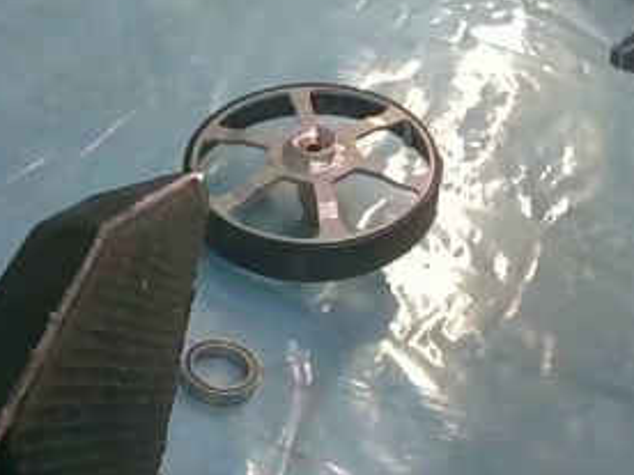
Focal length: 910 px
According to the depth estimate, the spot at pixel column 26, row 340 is 0.069m from the camera.
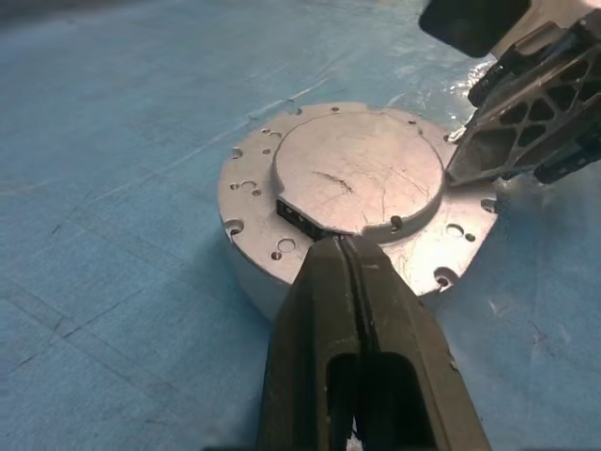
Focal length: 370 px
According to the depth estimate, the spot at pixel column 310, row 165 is 0.124m from the camera.
